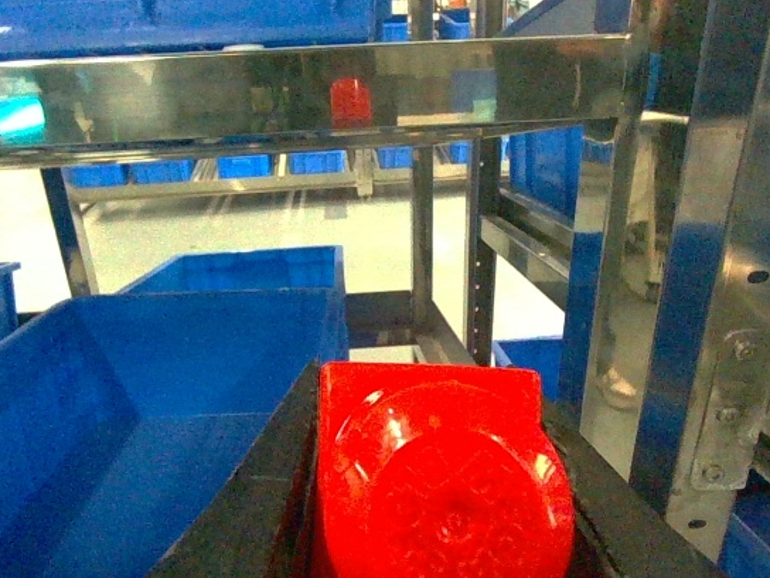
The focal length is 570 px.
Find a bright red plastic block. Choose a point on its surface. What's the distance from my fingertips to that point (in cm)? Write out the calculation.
Where the fingertips would meet: at (411, 380), depth ~ 10.1 cm
Bright red plastic block: at (442, 478), depth ~ 6.6 cm
Ahead = object depth - fingertip depth = 6.6 - 10.1 = -3.5 cm
Right of the fingertips ~ 0.0 cm
Down from the fingertips ~ 0.3 cm
Distance = sqrt(ahead**2 + right**2 + down**2) = sqrt((-3.5)**2 + 0.0**2 + 0.3**2) = 3.5 cm
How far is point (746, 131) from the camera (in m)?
0.293
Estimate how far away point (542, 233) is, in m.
0.848
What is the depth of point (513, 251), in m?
0.833
